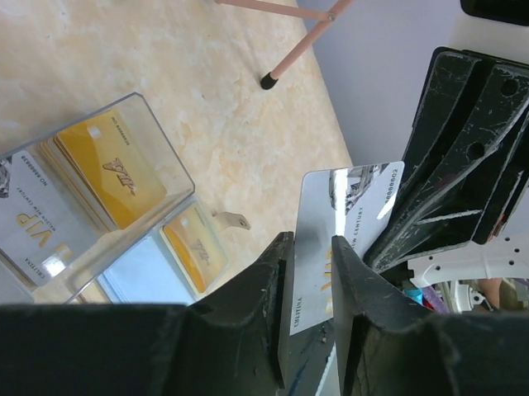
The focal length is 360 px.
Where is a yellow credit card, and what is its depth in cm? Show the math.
Position in the image: (97, 143)
Edge pixels: (82, 122), (148, 210)
Size in pixels = √((148 - 82)² + (210 - 122)²) = 110 px
Real size ≈ 8.5 cm
Depth = focal length · real size / size in pixels = 360 · 8.5 / 110 = 27.8 cm
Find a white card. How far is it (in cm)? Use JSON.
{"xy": [9, 200], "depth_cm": 24.2}
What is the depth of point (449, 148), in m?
0.190
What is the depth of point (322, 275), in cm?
15.8
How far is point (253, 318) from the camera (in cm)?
6.8
